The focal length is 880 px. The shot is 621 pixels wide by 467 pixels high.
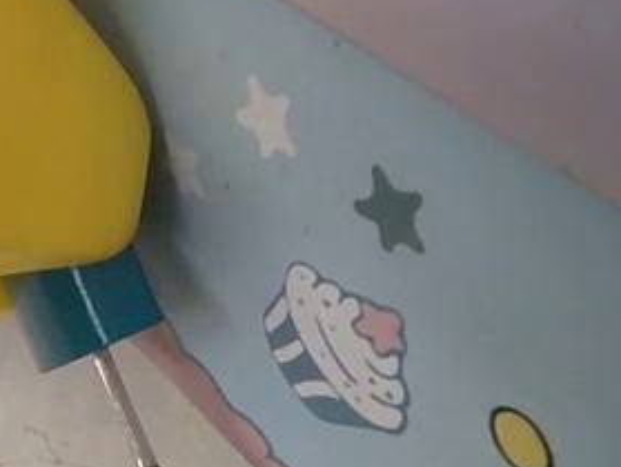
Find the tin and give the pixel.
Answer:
(550, 396)

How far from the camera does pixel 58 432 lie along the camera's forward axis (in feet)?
0.523

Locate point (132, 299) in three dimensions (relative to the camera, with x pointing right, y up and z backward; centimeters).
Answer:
(-1.8, -0.7, -8.6)

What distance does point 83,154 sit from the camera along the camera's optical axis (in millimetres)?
73

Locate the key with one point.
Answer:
[145, 456]

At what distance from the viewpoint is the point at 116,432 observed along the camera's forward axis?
6.24 inches

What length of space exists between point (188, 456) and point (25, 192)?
9.9 cm

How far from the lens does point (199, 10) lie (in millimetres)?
74

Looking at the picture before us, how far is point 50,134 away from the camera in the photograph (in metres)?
0.068

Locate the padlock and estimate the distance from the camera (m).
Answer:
(83, 307), 0.082 m

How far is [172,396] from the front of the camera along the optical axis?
0.529ft

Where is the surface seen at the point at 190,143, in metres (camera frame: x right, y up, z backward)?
(-0.012, 0.009, -0.085)

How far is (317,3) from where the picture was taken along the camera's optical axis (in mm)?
66

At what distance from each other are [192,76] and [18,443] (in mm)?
106

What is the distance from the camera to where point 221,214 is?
0.087 meters
